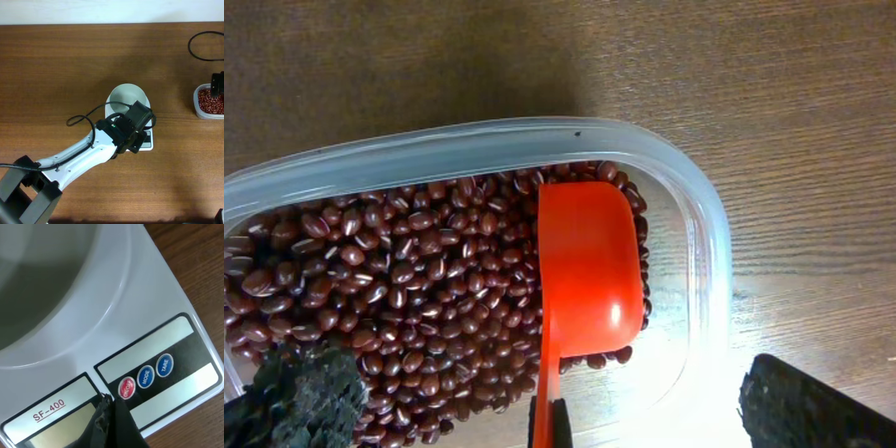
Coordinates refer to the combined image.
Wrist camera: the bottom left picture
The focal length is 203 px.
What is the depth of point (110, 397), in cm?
13.2
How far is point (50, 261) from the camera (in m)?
0.108
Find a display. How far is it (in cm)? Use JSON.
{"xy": [60, 432], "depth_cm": 13.3}
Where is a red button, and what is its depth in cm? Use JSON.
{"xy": [126, 387], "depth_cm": 13.2}
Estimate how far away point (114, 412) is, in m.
0.076
